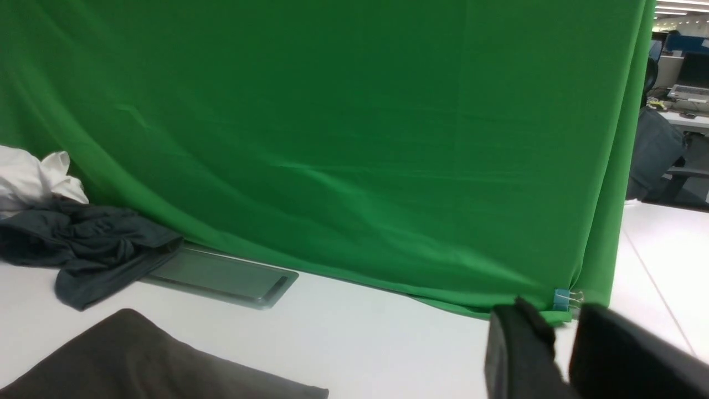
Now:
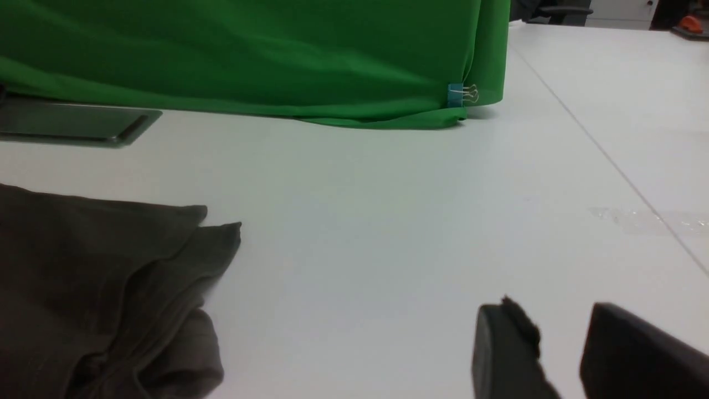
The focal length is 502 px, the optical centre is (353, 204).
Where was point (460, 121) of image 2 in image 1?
[565, 322]
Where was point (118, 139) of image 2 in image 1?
[263, 301]
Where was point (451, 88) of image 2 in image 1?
[557, 293]
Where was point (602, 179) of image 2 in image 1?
out of view
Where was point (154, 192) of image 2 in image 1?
[287, 363]
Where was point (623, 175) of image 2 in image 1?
out of view
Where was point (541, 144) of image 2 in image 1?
hidden
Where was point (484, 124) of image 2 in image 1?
hidden
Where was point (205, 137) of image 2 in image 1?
[331, 308]
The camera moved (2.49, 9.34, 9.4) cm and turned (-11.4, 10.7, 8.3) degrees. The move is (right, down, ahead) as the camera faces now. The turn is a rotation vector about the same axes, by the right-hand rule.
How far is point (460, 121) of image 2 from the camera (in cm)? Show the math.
Match in image 1: (565, 322)
Lens distortion: small
Corrected for the turn = (565, 322) rotated by (11.4, -10.7, -8.3) degrees = (465, 194)
Parallax in y = 194 − 121 = 73 px
Pixels from centre = 194 − 204 = -10 px
Depth = (focal length × move down − pixels from centre × move ahead) ÷ parallax = (502 × 9.34 − (-10) × 9.4) ÷ 73 = (4688.68 − (-94)) ÷ 73 = 4782.68 ÷ 73 = 65.5 cm
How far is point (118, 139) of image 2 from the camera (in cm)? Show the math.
Match in image 1: (263, 301)
Lens distortion: small
Corrected for the turn = (263, 301) rotated by (11.4, -10.7, -8.3) degrees = (173, 221)
Parallax in y = 221 − 139 = 82 px
Pixels from centre = 221 − 204 = 17 px
Depth = (focal length × move down − pixels from centre × move ahead) ÷ parallax = (502 × 9.34 − 17 × 9.4) ÷ 82 = (4688.68 − 159.8) ÷ 82 = 4528.88 ÷ 82 = 55.2 cm
